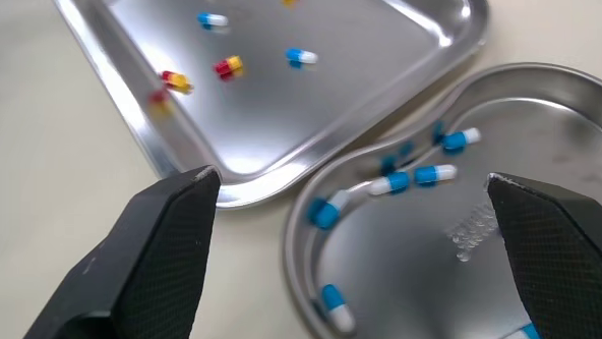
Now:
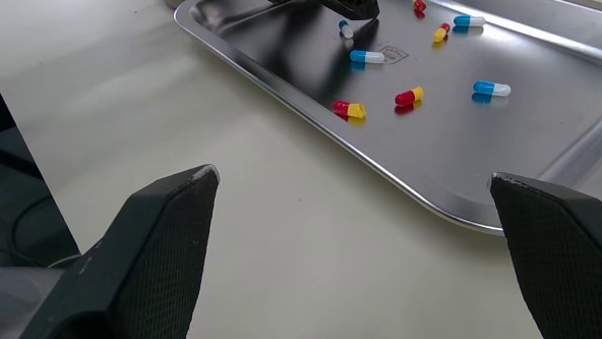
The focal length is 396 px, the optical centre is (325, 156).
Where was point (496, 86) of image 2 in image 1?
[305, 53]
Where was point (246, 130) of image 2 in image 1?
[96, 98]
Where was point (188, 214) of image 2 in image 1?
on the gripper
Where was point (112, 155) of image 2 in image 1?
out of view
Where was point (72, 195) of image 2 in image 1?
out of view
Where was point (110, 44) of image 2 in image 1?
[9, 2]
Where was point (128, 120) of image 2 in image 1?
[9, 87]
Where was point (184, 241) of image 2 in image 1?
on the gripper
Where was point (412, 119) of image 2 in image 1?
[226, 87]
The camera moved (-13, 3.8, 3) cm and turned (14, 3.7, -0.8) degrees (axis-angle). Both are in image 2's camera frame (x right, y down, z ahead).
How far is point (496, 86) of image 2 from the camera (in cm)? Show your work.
In image 1: (305, 53)
Lens distortion: small
Corrected for the turn = (305, 53) rotated by (-14, -3.7, 0.8) degrees = (281, 151)
Disparity in x = 281 - 496 = -215 px
Pixels from centre = 281 - 325 = -44 px
Depth = (focal length * move right - pixels from centre * move ahead) / disparity = (396 * (-13) - (-44) * 3) / (-215) = (-5148 - (-132)) / (-215) = -5016 / (-215) = 23.3 cm
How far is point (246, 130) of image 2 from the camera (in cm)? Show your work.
In image 1: (96, 98)
Lens distortion: small
Corrected for the turn = (96, 98) rotated by (-14, -3.7, 0.8) degrees = (62, 191)
Disparity in x = 62 - 246 = -184 px
Pixels from centre = 62 - 325 = -263 px
Depth = (focal length * move right - pixels from centre * move ahead) / disparity = (396 * (-13) - (-263) * 3) / (-184) = (-5148 - (-789)) / (-184) = -4359 / (-184) = 23.7 cm
